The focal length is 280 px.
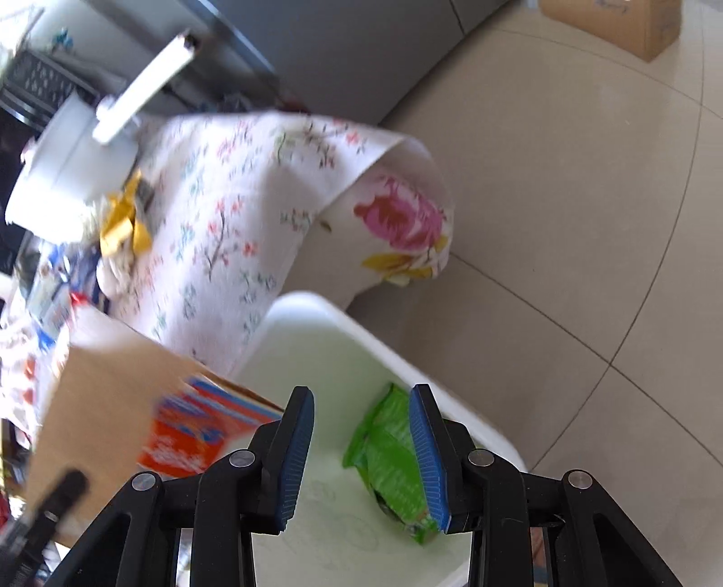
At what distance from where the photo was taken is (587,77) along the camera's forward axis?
17.83 inches

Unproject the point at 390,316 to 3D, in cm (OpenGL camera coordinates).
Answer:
(4.0, -1.8, -46.8)

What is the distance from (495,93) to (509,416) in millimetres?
577

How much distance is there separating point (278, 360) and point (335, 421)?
0.527 ft

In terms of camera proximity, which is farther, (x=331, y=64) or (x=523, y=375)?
(x=331, y=64)

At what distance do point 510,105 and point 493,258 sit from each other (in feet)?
1.080

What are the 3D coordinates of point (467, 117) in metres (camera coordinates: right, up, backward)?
(0.195, 0.343, -0.515)

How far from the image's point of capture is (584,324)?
0.354 metres

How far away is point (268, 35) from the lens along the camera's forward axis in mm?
328

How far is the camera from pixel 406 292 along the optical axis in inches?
18.42

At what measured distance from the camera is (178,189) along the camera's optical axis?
289 millimetres

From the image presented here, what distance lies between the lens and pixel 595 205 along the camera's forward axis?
39.2cm

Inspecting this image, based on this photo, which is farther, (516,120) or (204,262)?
(516,120)

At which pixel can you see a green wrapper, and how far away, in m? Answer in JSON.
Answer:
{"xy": [384, 456], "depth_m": 0.375}

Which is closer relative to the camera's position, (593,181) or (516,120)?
(593,181)

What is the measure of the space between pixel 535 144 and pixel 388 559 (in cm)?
62.6

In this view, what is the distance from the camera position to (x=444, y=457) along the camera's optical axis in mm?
78

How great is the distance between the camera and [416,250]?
0.315 metres
